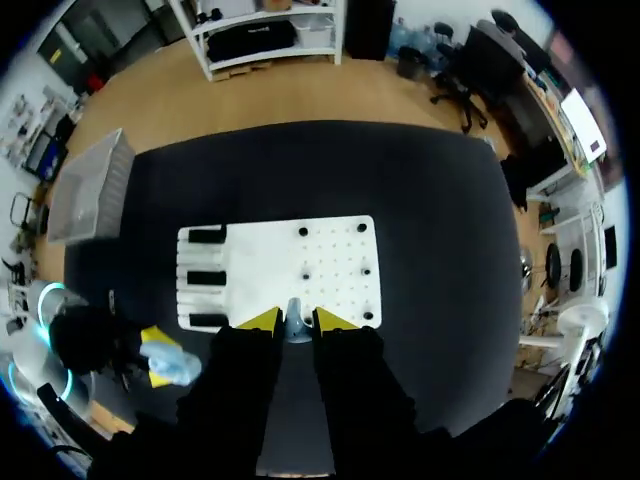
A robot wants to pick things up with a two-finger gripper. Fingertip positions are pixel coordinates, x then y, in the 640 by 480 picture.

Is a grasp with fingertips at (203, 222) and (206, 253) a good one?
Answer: Yes

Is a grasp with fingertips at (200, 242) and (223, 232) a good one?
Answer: No

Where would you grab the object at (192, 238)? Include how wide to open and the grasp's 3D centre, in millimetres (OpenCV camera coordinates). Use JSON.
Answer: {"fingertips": [[211, 224], [211, 251]], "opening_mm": 41, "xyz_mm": [-137, 6, 286]}

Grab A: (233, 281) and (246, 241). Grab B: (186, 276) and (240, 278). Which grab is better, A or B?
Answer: B

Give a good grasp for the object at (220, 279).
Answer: [[211, 264], [212, 293]]

